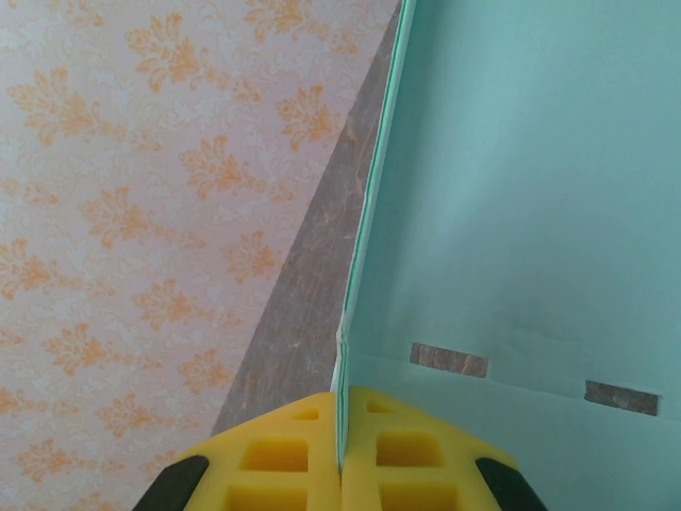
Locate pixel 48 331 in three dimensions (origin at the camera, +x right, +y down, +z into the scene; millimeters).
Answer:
(-267, 70, 385)

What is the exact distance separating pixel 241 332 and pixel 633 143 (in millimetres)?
396

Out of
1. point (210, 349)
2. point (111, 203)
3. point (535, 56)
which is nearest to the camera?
point (535, 56)

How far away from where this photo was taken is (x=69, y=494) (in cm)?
46.4

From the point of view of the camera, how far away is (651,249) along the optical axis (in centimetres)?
10.8

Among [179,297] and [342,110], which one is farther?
[179,297]

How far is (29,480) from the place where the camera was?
44.2cm

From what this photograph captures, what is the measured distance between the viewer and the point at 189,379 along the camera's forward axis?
17.75 inches

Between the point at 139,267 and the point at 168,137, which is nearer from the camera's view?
the point at 168,137

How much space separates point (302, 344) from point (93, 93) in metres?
0.256

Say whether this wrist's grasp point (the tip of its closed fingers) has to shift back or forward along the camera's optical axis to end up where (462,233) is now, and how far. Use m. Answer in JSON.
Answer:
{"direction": "forward", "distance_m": 0.020}

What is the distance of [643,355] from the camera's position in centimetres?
10.6

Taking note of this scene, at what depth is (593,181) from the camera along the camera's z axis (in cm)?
11.3

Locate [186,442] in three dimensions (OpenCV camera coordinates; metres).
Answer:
(-0.173, 0.216, 0.483)

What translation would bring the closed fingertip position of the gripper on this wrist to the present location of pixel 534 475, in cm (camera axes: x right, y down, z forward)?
(4.9, 2.0, 1.0)

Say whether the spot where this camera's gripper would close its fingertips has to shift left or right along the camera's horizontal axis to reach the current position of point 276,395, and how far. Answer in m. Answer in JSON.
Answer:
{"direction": "left", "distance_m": 0.051}

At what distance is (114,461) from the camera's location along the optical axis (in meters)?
0.465

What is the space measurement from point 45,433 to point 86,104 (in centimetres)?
33.4

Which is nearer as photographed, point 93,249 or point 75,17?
point 75,17

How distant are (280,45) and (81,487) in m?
0.510

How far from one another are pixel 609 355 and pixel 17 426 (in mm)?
514

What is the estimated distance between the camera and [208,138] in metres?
0.360

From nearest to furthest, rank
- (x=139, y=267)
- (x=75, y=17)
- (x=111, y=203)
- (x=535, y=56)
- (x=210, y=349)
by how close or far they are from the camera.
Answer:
1. (x=535, y=56)
2. (x=75, y=17)
3. (x=111, y=203)
4. (x=139, y=267)
5. (x=210, y=349)

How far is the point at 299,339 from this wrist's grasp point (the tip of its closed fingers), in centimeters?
25.4

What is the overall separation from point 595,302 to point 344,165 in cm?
27.4

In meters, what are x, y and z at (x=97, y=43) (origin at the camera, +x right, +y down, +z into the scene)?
(-0.178, -0.160, 0.310)

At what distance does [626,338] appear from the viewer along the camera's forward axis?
0.107m
